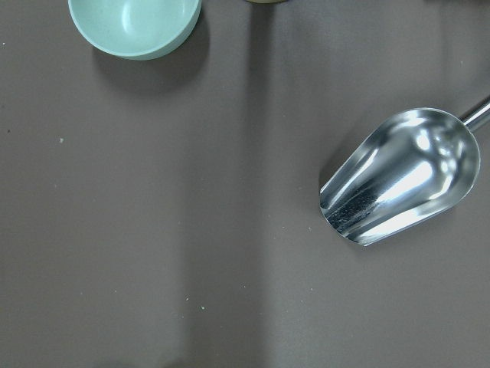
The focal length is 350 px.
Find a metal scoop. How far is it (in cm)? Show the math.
Location: (398, 176)
Edges: (388, 119), (434, 215)
Apparent span = √((434 - 388)² + (215 - 119)²) = 106 px
Actual span ≈ 9.7 cm
Depth = focal length · actual span / apparent span = 350 · 9.7 / 106 = 32.0 cm
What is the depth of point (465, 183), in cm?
31.4
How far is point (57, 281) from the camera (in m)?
0.402
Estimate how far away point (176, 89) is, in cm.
38.7
